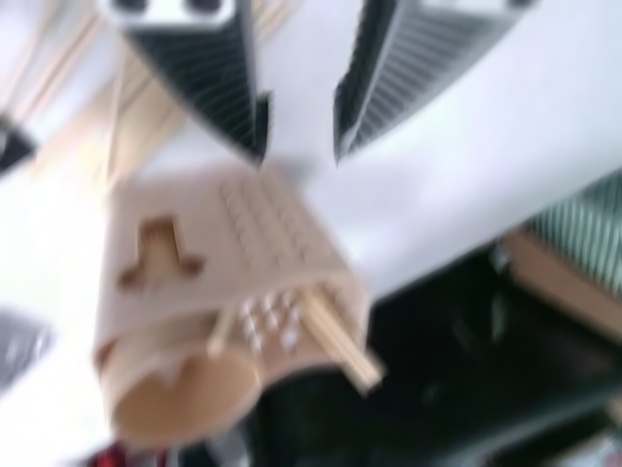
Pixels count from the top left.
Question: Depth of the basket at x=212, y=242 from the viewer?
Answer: The camera depth at the basket at x=212, y=242 is 26.4 centimetres.

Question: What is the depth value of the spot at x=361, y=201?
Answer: From the viewpoint of this photo, the spot at x=361, y=201 is 41.3 centimetres away.

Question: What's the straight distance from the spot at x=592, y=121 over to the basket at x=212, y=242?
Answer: The actual distance between the spot at x=592, y=121 and the basket at x=212, y=242 is close to 42.0 centimetres.

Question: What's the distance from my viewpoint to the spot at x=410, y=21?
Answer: Measured from the camera, the spot at x=410, y=21 is 8.0 centimetres away.

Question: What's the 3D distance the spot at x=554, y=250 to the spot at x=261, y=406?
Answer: The spot at x=261, y=406 lies at a distance from the spot at x=554, y=250 of about 83.3 centimetres.

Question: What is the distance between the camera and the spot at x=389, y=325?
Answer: The camera is separated from the spot at x=389, y=325 by 71.1 centimetres.

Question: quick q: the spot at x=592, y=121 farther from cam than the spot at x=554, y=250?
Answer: no

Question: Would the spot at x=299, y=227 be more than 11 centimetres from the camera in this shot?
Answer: yes

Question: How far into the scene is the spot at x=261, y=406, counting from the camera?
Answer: The photo places the spot at x=261, y=406 at a depth of 67.9 centimetres.

